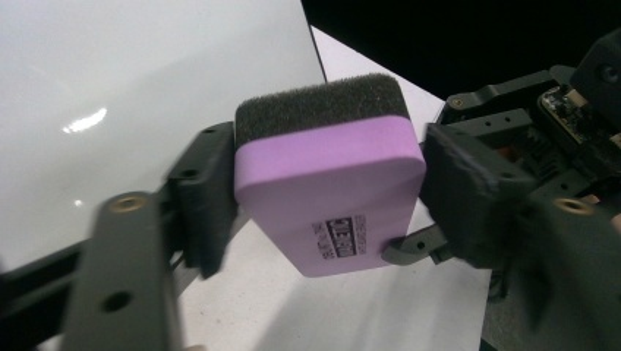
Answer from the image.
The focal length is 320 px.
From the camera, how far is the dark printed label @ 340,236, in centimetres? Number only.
12.2

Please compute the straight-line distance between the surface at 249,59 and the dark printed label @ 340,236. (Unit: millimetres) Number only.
158

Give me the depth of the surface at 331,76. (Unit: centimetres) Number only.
41.1

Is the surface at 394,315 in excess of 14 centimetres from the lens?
Yes.

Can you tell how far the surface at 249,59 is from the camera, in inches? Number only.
8.9

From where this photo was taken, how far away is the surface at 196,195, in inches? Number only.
2.9

